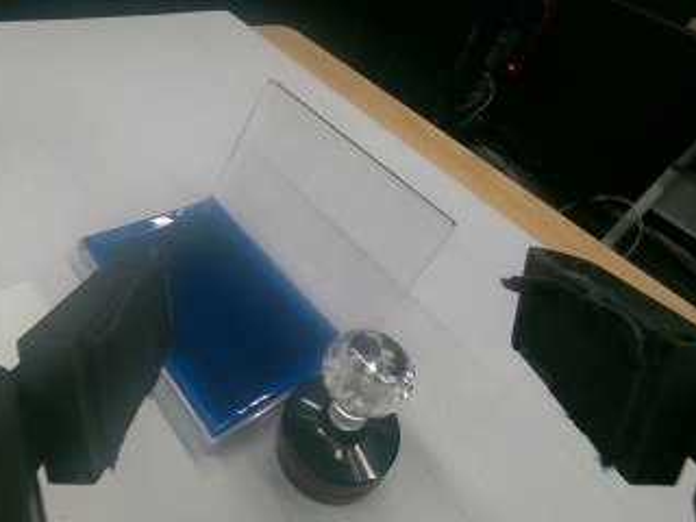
Prompt: Let's figure out how wide the faceted crystal knob at x=368, y=373 is. (in metres) Use a full sentence.
Response: To fit around the faceted crystal knob at x=368, y=373, the fingers should spread 0.032 meters.

